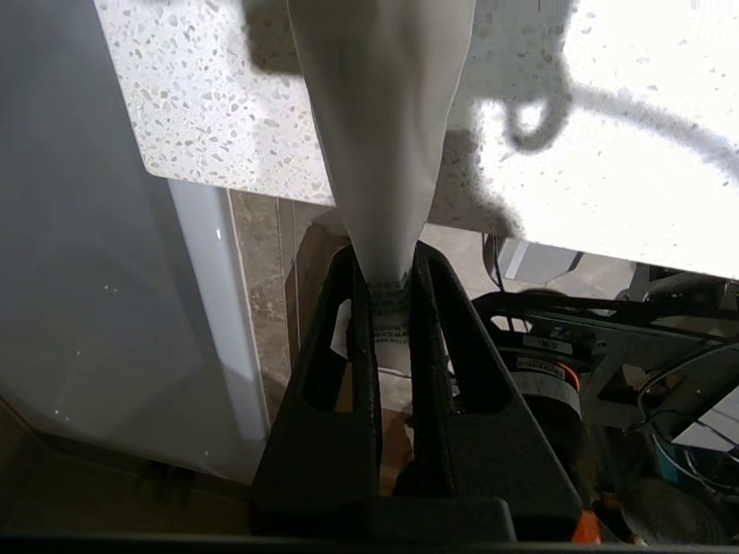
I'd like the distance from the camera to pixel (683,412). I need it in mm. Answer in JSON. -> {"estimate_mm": 445}
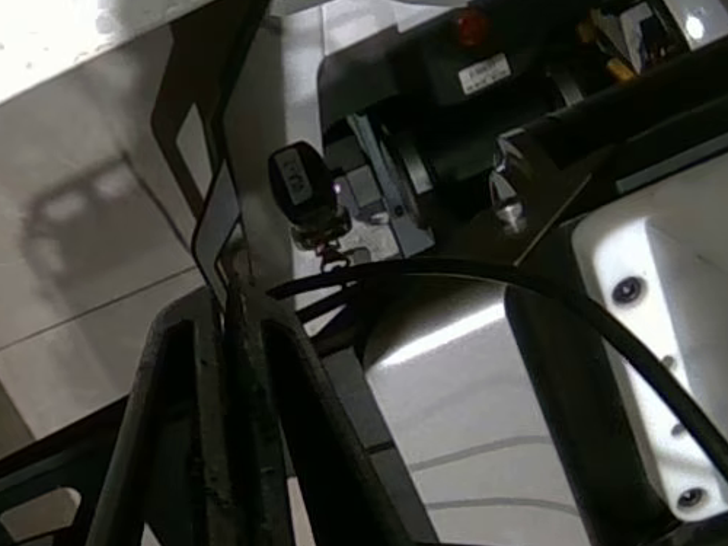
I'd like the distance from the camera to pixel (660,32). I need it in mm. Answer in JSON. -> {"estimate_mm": 917}
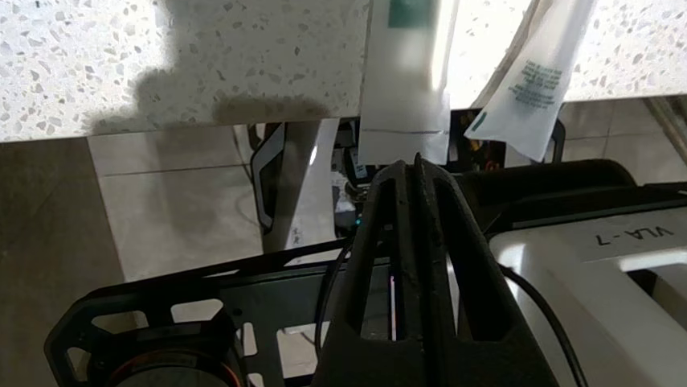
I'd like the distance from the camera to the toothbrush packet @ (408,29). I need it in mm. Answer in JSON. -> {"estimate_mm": 219}
